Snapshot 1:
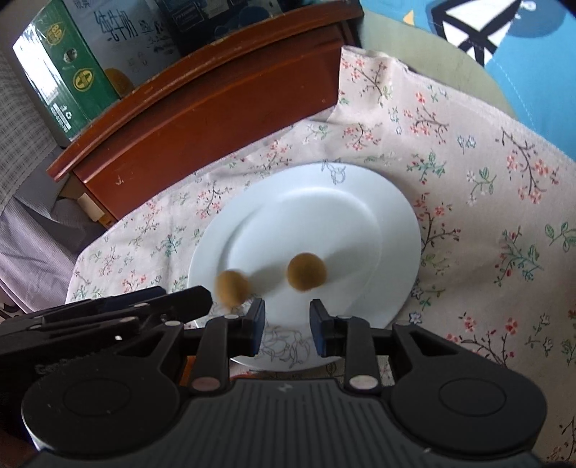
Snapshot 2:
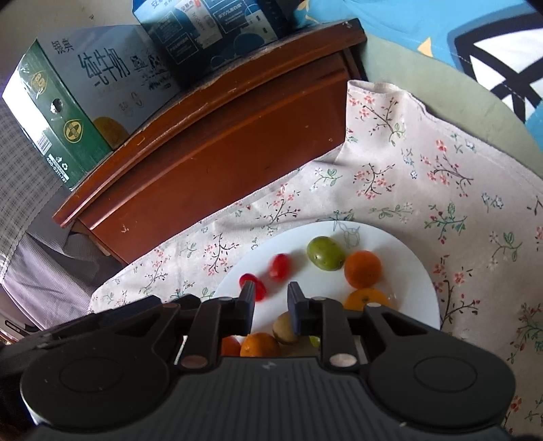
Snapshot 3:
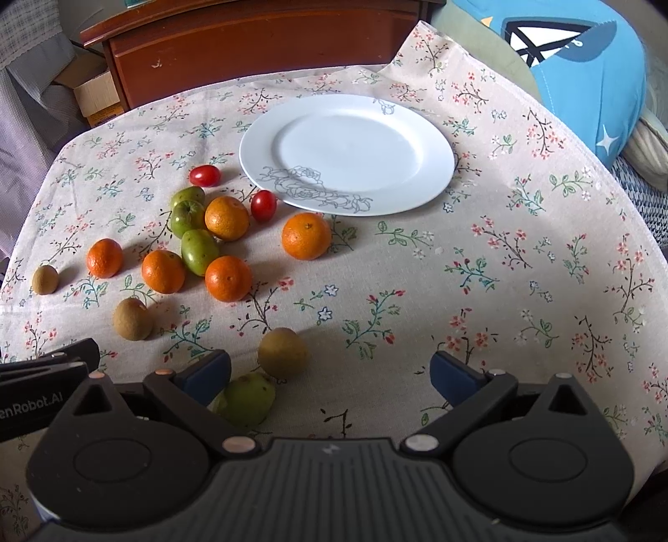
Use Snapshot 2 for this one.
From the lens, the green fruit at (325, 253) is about eight inches away.
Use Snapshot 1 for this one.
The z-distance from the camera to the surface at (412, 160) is ten inches.
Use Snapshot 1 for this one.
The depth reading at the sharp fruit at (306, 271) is eight inches.
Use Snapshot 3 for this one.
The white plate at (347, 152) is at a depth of eleven inches.
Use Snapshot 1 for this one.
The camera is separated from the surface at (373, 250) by eight inches.
